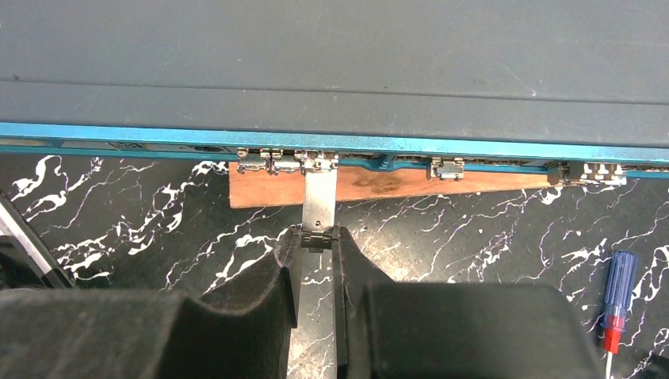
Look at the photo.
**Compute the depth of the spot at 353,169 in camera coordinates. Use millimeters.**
422 mm

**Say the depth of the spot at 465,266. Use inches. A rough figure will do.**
17 in

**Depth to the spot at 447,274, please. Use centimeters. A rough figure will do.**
42 cm

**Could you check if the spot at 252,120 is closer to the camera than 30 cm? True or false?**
true

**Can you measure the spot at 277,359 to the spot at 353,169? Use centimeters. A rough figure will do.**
35 cm

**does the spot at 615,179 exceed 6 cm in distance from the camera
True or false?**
true

